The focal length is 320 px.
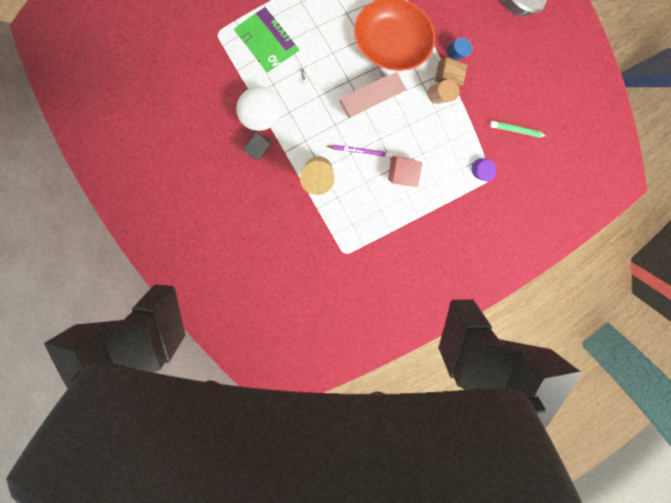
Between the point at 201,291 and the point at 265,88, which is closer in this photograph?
the point at 265,88

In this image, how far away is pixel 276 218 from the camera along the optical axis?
1.449 feet

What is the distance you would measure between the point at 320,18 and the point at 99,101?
356mm

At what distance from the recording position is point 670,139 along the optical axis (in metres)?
1.002

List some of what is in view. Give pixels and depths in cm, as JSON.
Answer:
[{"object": "bowl", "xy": [394, 35], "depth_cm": 35.0}, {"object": "cylinder", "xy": [318, 176], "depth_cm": 33.8}, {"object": "pencil", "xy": [360, 150], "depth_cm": 40.4}, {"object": "ball", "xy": [259, 108], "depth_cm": 33.5}, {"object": "block", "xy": [258, 146], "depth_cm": 37.2}]

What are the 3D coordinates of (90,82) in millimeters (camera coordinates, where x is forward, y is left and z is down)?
(346, 386, -267)

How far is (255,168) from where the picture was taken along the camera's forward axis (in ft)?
1.361

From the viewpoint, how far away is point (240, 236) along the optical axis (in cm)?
44.9

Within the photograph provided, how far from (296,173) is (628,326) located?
7.651 feet

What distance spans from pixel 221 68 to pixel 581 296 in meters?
1.799

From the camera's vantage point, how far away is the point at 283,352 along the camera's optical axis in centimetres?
52.6

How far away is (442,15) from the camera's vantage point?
1.119 feet

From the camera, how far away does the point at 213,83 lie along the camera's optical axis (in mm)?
369

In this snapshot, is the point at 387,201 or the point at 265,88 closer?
the point at 265,88

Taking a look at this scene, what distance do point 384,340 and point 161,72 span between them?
0.549 meters

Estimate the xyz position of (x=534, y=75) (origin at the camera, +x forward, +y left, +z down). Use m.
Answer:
(0.370, -0.305, -0.270)

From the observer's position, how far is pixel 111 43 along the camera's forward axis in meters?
0.328
